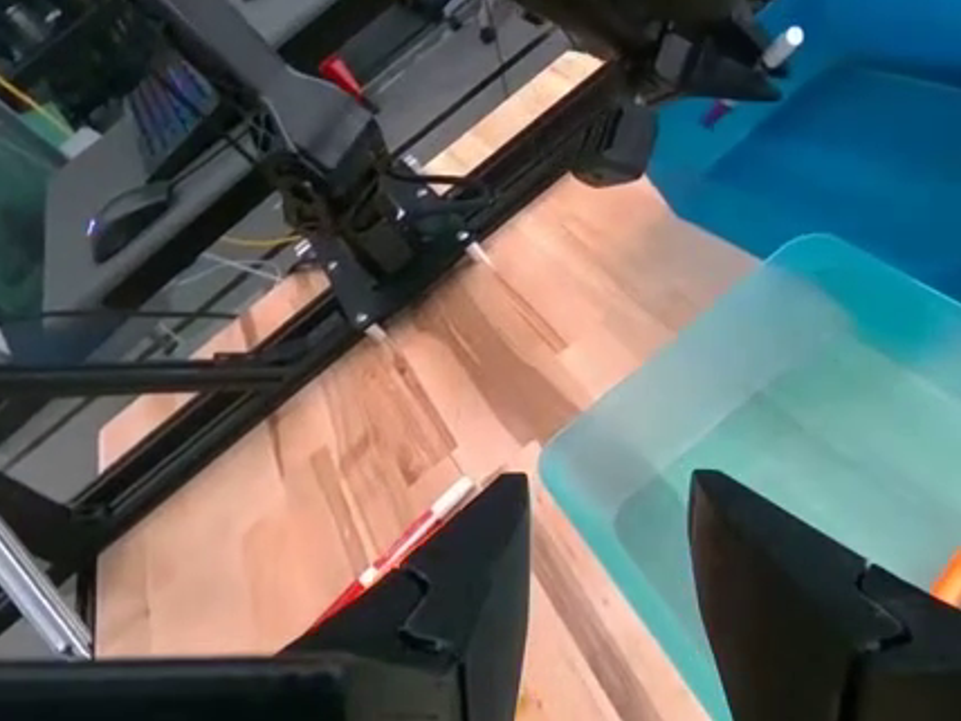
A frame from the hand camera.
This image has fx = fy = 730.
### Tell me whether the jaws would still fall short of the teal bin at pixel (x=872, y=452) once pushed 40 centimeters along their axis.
nope

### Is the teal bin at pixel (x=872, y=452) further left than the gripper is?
nope

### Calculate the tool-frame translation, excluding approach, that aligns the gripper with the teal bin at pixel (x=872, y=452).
14.4 centimeters right; 10.1 centimeters down

